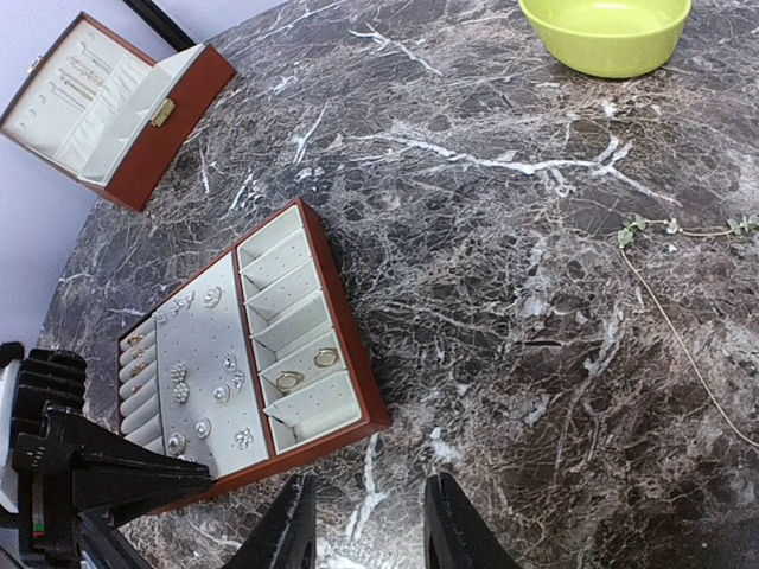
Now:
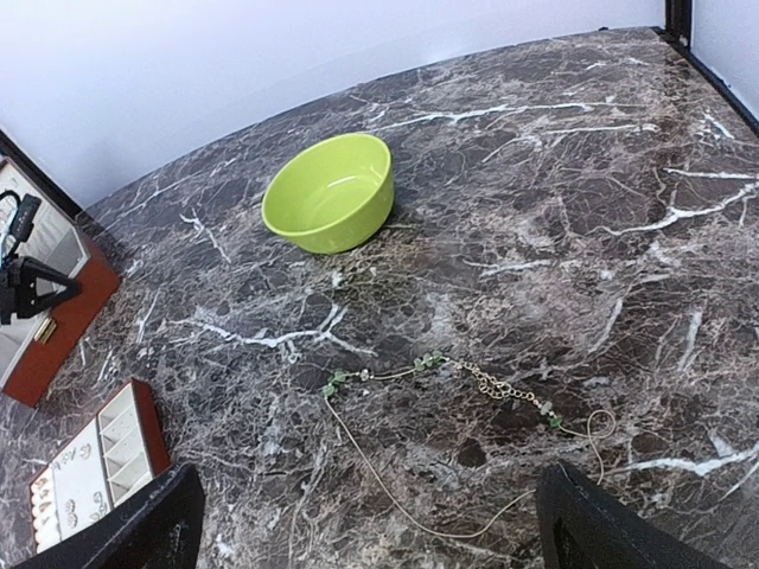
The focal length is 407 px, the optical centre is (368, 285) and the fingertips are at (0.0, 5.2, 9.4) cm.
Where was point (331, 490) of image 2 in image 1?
[629, 373]
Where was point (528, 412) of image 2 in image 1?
out of view
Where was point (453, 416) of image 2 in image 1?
out of view
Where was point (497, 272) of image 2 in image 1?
out of view
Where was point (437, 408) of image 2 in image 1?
[755, 284]
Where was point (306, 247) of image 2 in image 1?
[572, 60]
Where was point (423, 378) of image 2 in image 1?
[739, 245]
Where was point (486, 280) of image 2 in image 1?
out of view
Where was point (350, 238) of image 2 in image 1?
[631, 66]
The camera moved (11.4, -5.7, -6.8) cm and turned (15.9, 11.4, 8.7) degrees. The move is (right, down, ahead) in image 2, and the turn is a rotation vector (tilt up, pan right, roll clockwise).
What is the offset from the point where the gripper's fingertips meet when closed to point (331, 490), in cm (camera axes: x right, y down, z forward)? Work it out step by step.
In image 1: (629, 373)
Lens distortion: too large to triangulate
Depth: about 22.4 cm
Right of the camera: about -2.2 cm
Down from the camera: about 12.3 cm
From the fingertips = (right, down, depth) - fingertips = (-2.2, 12.3, 22.4) - (0.0, 5.2, 9.4) = (-2.2, 7.1, 13.0) cm
Between the fingers? no
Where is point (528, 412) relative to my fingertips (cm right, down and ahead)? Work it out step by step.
In image 1: out of view, so can't triangulate
Depth: about 20.6 cm
Right of the camera: about 8.9 cm
Down from the camera: about 7.0 cm
From the fingertips = (right, down, depth) - fingertips = (8.9, 7.0, 20.6) - (0.0, 5.2, 9.4) = (8.9, 1.8, 11.2) cm
Between the fingers? no
